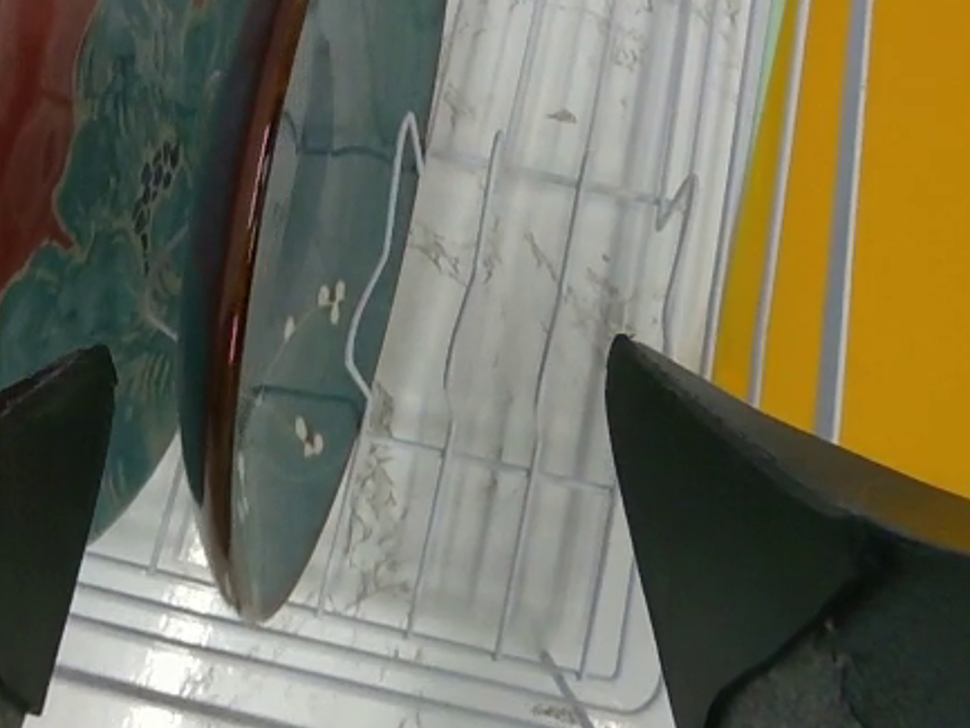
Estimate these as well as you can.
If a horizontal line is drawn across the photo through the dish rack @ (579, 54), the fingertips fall below it.
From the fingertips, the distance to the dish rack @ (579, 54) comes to 26 centimeters.
